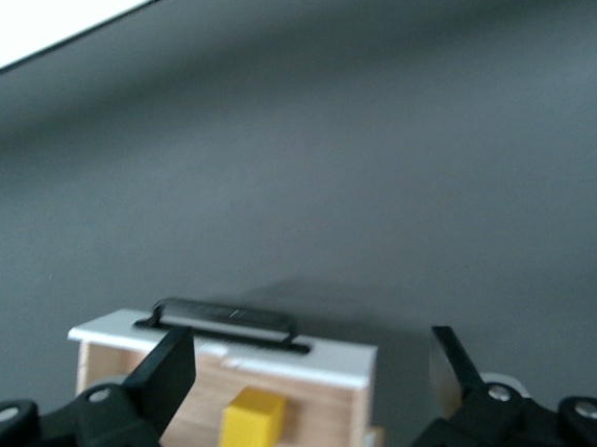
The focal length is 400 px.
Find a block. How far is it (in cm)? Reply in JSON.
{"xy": [252, 418], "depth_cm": 40.0}
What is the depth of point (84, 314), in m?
0.63
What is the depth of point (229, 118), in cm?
56.7
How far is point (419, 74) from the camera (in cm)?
51.5
